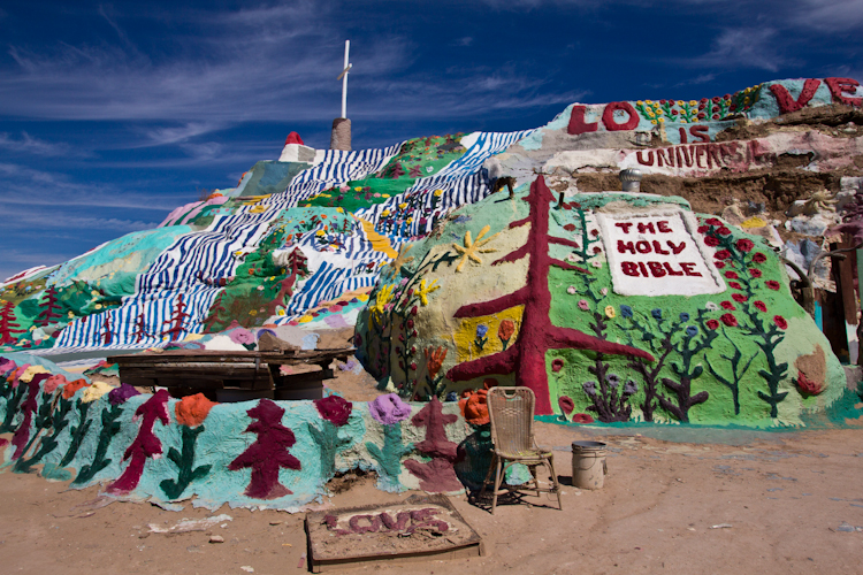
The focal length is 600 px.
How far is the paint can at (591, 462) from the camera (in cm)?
416.4
